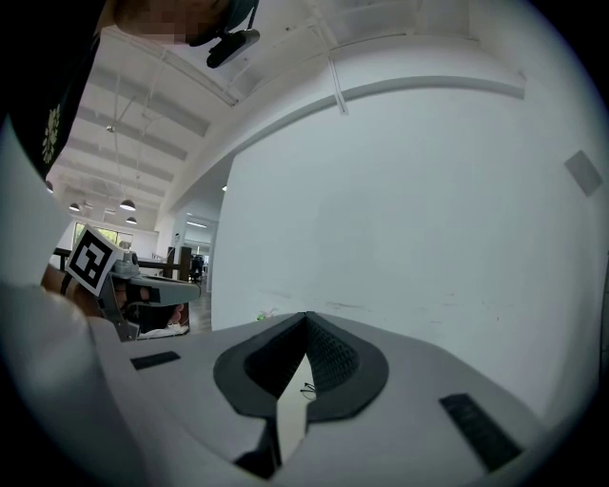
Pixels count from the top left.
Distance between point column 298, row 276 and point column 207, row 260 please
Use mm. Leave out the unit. 5607
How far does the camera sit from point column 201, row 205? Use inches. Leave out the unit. 163.5
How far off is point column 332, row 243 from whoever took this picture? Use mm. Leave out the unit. 549
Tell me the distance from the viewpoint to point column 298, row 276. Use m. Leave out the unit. 0.604
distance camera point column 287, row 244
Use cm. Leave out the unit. 66.3
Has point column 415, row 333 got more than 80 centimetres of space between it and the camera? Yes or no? no
